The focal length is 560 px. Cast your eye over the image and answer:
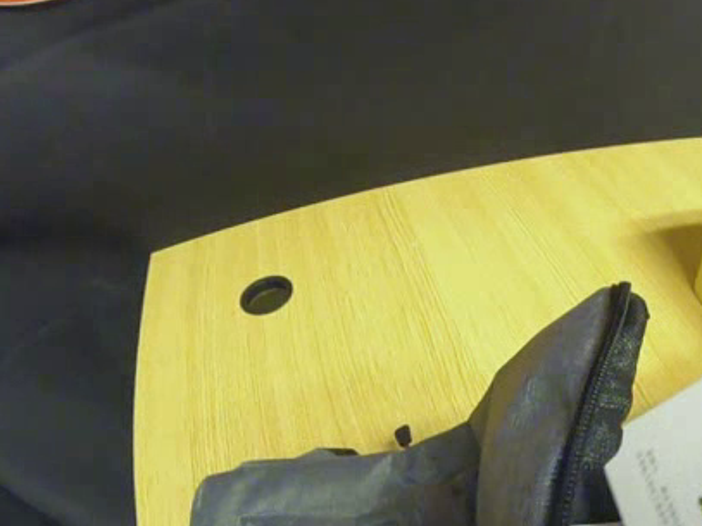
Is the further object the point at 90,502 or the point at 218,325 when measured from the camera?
the point at 90,502

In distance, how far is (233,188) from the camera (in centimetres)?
65.0

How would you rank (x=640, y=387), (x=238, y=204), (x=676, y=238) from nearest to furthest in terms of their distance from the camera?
(x=640, y=387), (x=676, y=238), (x=238, y=204)

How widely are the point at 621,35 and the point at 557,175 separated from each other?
0.741 ft

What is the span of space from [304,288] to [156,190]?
230mm

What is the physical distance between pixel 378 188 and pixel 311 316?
0.233 metres

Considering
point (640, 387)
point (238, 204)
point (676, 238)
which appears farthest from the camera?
point (238, 204)

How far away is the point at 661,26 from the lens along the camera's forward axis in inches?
20.91

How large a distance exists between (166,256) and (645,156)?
65.8 cm

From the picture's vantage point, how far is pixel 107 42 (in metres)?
0.477

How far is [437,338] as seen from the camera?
49.4cm

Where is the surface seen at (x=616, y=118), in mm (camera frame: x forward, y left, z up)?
(659, -335, 237)

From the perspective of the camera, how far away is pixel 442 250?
0.590m

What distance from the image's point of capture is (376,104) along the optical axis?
0.598m

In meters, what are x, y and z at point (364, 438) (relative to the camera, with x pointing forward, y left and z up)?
(0.426, -0.007, -0.160)

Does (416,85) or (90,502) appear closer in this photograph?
(416,85)

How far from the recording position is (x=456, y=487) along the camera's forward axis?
34.3 centimetres

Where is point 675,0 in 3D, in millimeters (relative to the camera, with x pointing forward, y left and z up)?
(497, -332, 373)

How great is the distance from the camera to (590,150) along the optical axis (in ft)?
2.290

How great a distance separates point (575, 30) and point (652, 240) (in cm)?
29.2

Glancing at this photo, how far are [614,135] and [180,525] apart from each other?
2.391 feet

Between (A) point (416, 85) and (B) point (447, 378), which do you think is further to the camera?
(A) point (416, 85)

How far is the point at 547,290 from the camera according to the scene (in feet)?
1.690
